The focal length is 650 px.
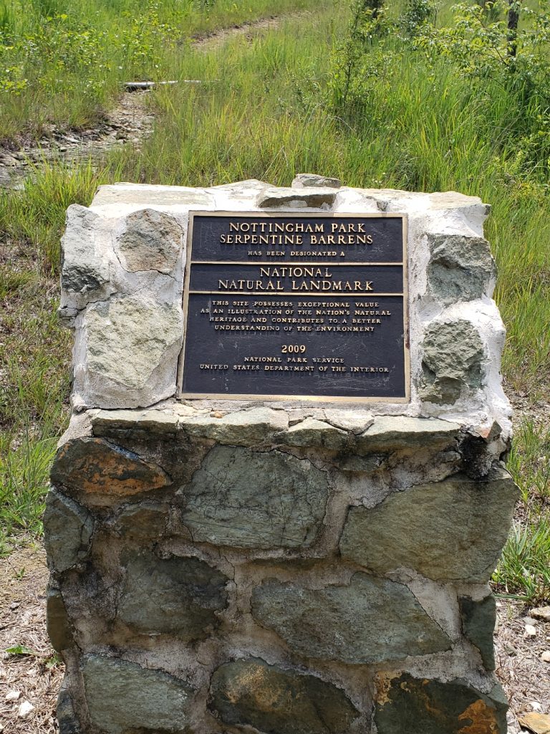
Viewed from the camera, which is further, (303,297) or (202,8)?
(202,8)

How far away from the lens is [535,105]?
5930 mm

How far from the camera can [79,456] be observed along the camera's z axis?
2.19 metres

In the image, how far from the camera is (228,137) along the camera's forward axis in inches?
201

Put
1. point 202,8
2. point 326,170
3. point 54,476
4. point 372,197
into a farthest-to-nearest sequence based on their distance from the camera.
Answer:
point 202,8, point 326,170, point 372,197, point 54,476

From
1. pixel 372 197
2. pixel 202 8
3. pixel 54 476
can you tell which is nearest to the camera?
pixel 54 476

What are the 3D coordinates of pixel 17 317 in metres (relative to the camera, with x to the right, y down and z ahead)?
(-1.73, -0.33, 4.39)

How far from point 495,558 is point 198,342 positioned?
4.27 feet

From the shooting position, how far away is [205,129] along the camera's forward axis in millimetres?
5270

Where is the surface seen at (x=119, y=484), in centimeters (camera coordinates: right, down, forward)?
(-53, 40, 223)

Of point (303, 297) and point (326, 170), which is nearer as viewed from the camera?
point (303, 297)

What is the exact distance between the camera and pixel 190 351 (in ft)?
7.92

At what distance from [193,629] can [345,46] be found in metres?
5.42

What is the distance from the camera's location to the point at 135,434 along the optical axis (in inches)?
86.4

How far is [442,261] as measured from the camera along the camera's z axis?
93.8 inches

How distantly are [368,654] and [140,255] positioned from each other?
166cm

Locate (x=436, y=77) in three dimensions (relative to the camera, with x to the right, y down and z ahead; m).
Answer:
(1.47, -2.63, 5.92)

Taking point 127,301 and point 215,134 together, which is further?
point 215,134

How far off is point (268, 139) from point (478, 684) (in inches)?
160

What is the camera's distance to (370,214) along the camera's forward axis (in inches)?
101

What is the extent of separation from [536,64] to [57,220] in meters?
4.56

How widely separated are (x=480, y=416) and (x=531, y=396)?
2.11 metres

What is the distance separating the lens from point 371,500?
224 centimetres
